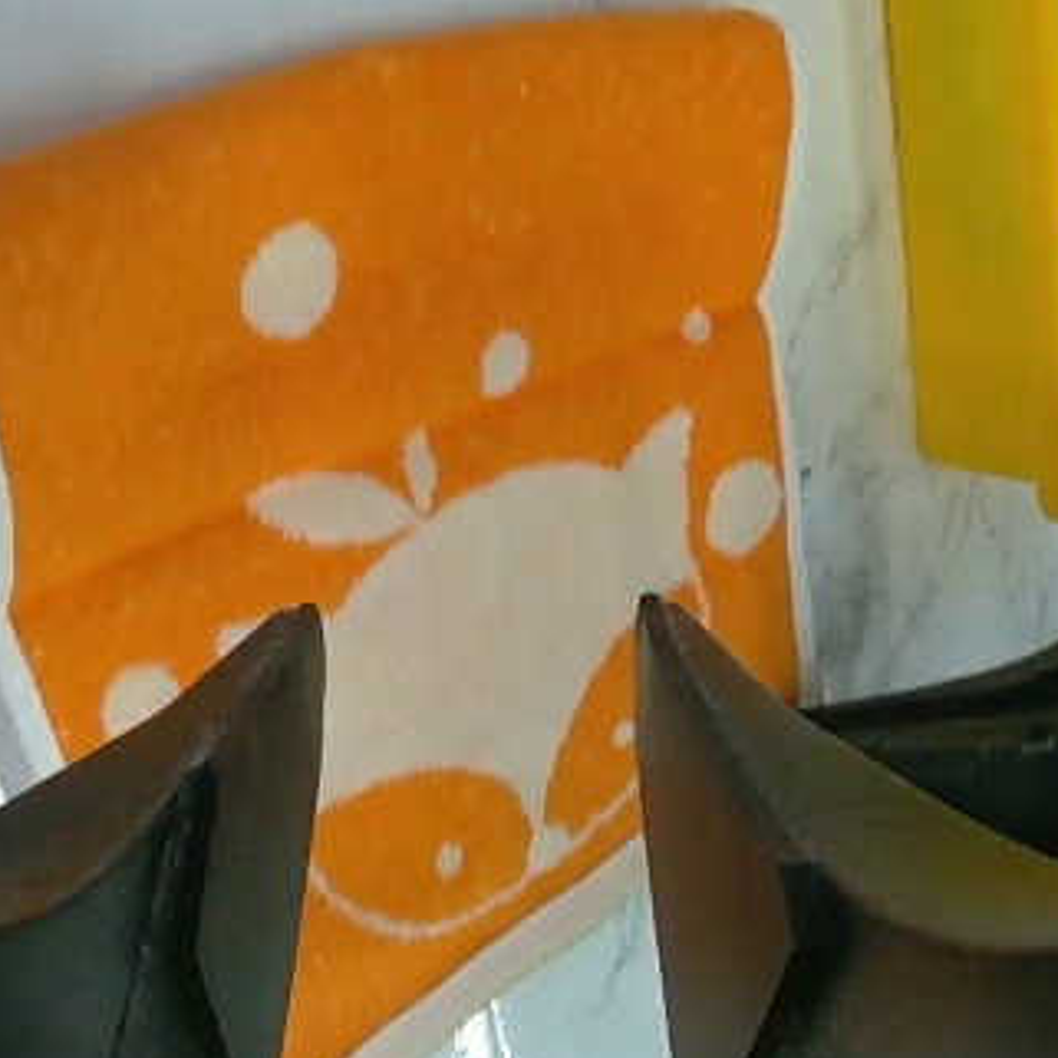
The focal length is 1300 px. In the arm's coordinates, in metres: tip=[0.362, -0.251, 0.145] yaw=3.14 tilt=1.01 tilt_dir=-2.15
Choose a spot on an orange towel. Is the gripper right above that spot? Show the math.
Orange towel: at (383, 331)
Going straight down, the gripper lands at: (49, 534)
Error right in the image ≈ 0.079 m
Error up in the image ≈ 0.038 m
Image right, in the arm's axes = (cos(yaw), sin(yaw)) = (cos(3.14), sin(3.14)) = (-1.000, 0.002)
Image up, in the arm's axes = (-sin(yaw), cos(yaw)) = (-0.002, -1.000)
Move = error right * image right + error up * image up = 0.079 * (-1.000, 0.002) + 0.038 * (-0.002, -1.000) = (-0.079, -0.038) m
Target = tip + move = (0.362, -0.251) + (-0.079, -0.038) = (0.283, -0.289) m
Length of the move = sqrt((-0.079)^2 + (-0.038)^2) = 0.088 m
Lined up (within 0.02 m)? 0.088 >= 0.02, so no
